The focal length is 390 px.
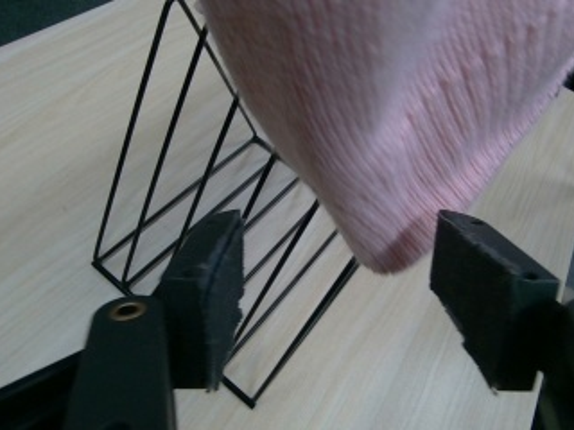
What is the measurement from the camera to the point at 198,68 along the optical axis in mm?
436

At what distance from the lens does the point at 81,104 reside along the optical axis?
0.381 m

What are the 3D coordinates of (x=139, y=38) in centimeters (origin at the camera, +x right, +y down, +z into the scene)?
(-16.8, -20.1, 44.6)

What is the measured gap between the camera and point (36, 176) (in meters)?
0.332

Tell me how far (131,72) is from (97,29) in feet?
0.263

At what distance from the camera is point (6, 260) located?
0.291 meters

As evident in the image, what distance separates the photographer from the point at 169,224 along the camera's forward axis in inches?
12.99

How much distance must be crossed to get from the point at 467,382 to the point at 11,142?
16.96 inches

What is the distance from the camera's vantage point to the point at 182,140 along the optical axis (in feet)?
1.246

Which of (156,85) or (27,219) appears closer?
(27,219)

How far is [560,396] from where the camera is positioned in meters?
0.067

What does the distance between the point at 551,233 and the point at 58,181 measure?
0.476 metres

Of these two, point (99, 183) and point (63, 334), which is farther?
point (99, 183)

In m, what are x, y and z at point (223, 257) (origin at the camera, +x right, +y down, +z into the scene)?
(-0.013, 0.009, 0.083)

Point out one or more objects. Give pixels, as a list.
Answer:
- cloth (391,135)
- wire rack (192,206)

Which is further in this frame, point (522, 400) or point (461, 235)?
point (522, 400)

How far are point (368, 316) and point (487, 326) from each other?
0.238 m

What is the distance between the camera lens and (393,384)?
287 mm
